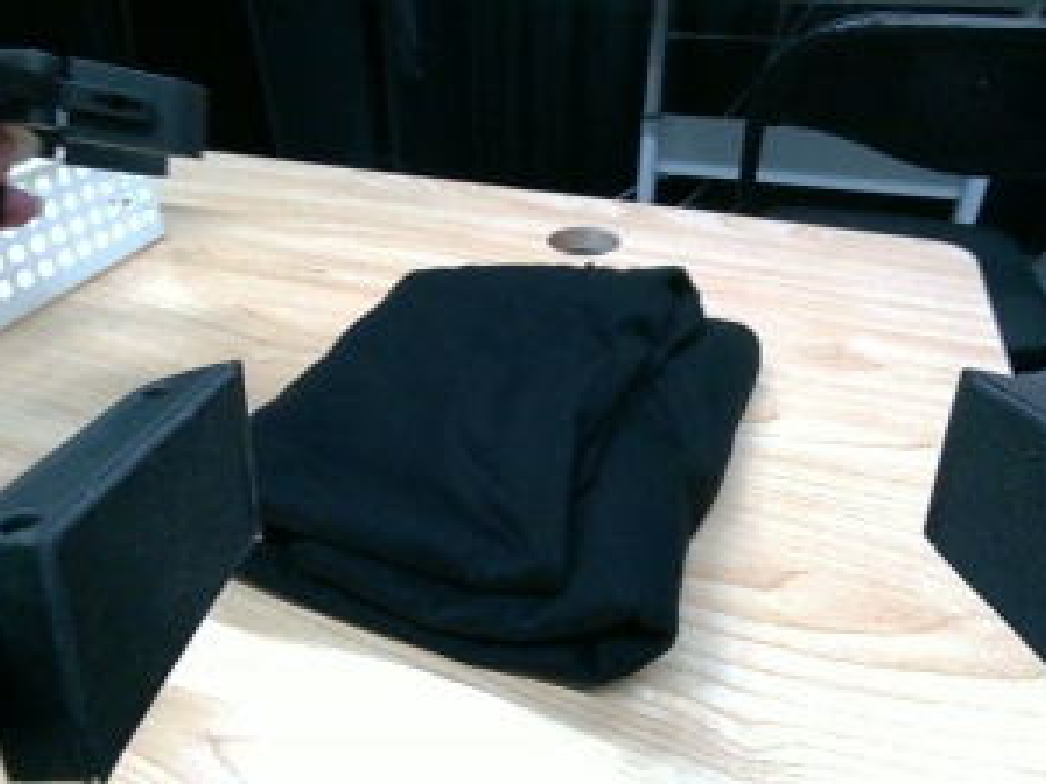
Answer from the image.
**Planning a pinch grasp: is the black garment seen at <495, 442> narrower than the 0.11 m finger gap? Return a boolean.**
False

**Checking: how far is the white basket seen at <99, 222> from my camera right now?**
0.472 m

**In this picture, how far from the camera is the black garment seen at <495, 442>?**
0.286 m

